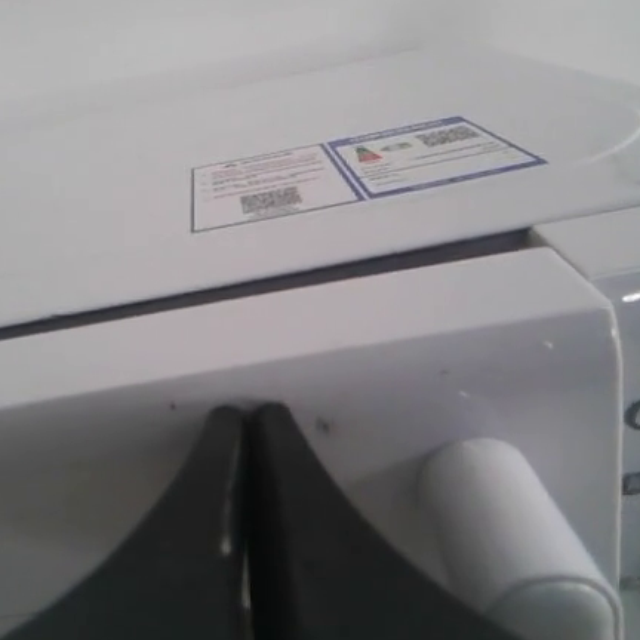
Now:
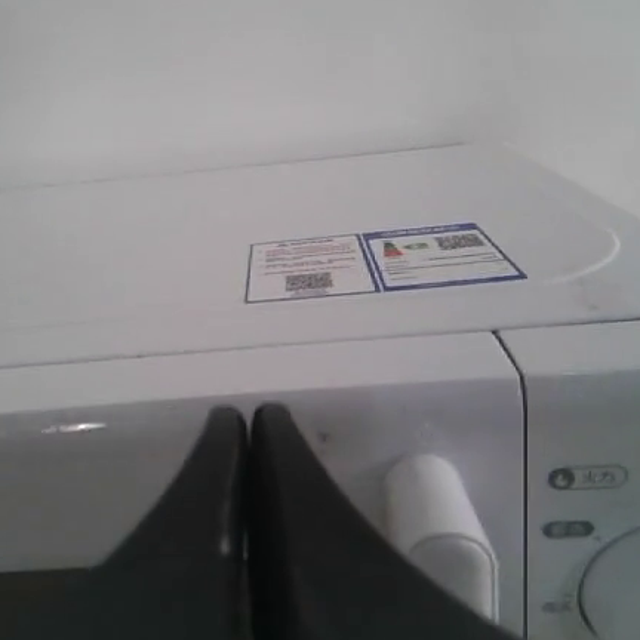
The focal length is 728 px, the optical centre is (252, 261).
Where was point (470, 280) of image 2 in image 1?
[476, 175]
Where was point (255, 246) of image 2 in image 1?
[197, 170]
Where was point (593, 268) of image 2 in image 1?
[628, 144]
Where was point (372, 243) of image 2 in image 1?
[341, 150]
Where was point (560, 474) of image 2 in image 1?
out of view
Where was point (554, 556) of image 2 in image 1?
[633, 517]
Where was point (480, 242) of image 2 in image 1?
[473, 133]
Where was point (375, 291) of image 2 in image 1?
[358, 200]
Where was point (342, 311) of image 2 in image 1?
[320, 229]
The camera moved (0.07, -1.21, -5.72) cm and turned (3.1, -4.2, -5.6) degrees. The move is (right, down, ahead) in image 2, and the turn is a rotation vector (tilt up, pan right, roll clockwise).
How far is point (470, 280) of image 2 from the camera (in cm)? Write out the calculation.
In image 1: (476, 175)
Lens distortion: small
Without the rotation = (476, 175) rotated by (-3.1, 4.2, 5.6) degrees = (540, 238)
Parallax in x = 540 - 470 = 70 px
Pixels from centre = 540 - 252 = 288 px
Depth = (focal length × move right - pixels from centre × move ahead) / parallax = (728 × 0.07 - 288 × (-5.72)) / 70 = (50.96 - (-1647.36)) / 70 = 1698.32 / 70 = 24.3 cm
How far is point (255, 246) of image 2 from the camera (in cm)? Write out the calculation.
In image 1: (197, 170)
Lens distortion: small
Without the rotation = (197, 170) rotated by (-3.1, 4.2, 5.6) degrees = (258, 208)
Parallax in y = 208 - 246 = -38 px
Pixels from centre = 208 - 261 = -53 px
Depth = (focal length × move down - pixels from centre × move ahead) / parallax = (728 × (-1.21) - (-53) × (-5.72)) / (-38) = (-880.88 - 303.16) / (-38) = -1184.04 / (-38) = 31.2 cm
